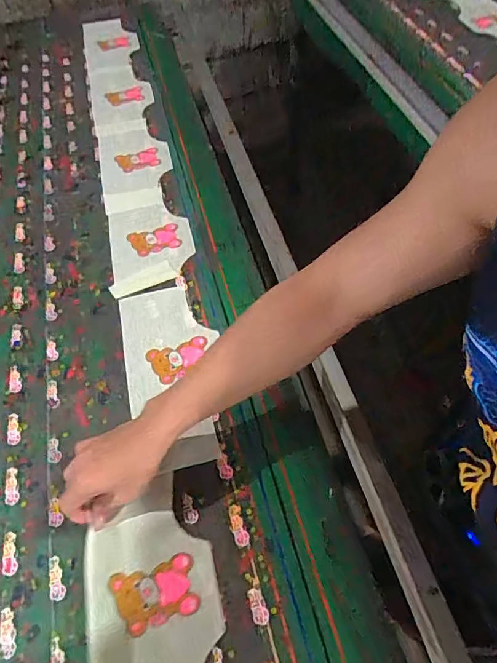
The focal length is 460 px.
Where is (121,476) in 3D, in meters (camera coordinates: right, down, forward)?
(-0.131, 0.149, 0.473)

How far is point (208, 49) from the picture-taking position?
2.086m

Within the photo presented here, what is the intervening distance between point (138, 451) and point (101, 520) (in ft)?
0.332

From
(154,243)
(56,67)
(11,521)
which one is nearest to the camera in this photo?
(11,521)

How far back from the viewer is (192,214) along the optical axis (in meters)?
0.826

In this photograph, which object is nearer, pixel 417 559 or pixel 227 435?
pixel 417 559

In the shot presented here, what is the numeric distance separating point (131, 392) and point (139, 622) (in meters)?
0.269

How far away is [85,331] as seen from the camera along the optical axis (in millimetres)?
673

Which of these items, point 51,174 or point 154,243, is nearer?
point 154,243

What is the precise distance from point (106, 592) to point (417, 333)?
616 millimetres

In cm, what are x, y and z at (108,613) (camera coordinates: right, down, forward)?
(-14.1, 28.4, 46.3)

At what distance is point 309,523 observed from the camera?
52.9 centimetres

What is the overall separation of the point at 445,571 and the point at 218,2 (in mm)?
2332

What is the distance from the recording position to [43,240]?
2.590ft

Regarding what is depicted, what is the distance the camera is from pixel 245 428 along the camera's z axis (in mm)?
587

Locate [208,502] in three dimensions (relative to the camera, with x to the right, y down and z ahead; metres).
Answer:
(-0.047, 0.199, 0.536)

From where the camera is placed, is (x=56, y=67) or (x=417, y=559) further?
(x=56, y=67)

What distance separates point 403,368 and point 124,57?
1.017 metres

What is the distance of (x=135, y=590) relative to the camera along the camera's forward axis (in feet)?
1.573

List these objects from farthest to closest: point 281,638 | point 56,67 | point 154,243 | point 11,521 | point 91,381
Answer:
point 56,67
point 154,243
point 91,381
point 11,521
point 281,638

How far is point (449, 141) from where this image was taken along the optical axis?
33.1cm

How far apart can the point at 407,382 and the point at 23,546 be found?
2.052 ft

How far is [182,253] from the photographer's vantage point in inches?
30.03
